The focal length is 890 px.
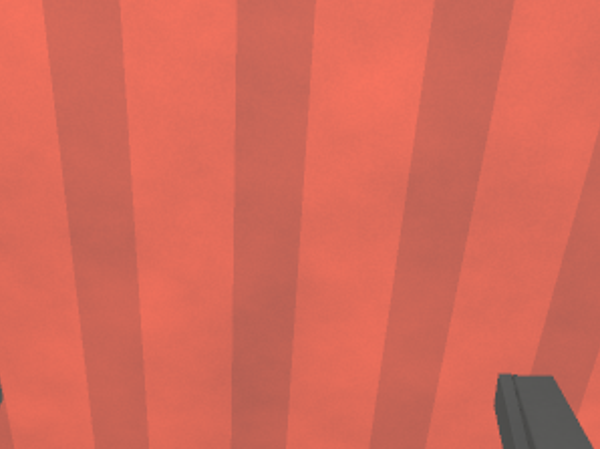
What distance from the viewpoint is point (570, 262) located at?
0.868 ft

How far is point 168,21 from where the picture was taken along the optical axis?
0.728 ft

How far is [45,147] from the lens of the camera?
249 millimetres

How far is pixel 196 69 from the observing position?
0.755ft

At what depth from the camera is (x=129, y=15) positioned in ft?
0.726

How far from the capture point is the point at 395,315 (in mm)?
282
